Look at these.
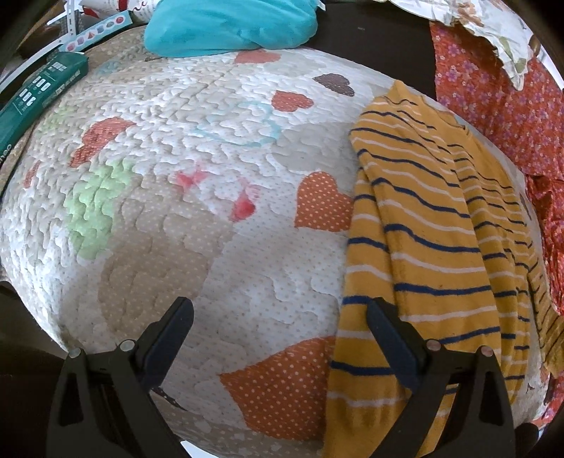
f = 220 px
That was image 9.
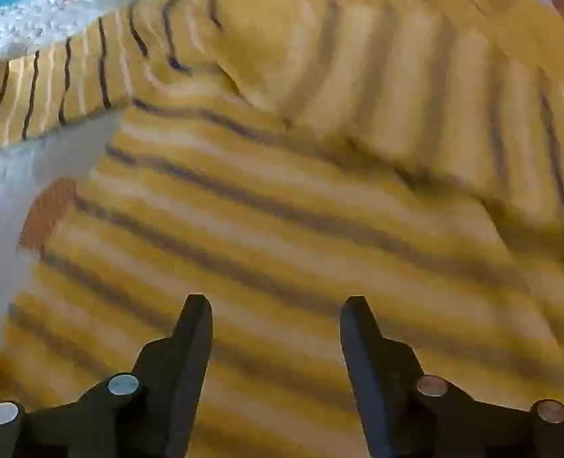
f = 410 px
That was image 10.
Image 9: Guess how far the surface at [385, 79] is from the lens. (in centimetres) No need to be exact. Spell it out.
Thirty-five centimetres.
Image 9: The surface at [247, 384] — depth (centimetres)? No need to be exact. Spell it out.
Eleven centimetres.
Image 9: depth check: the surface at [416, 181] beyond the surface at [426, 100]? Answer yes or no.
No.
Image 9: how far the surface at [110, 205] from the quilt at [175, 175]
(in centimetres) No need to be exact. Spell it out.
Seven centimetres.
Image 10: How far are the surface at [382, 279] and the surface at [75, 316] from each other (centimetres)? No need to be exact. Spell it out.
Sixteen centimetres.
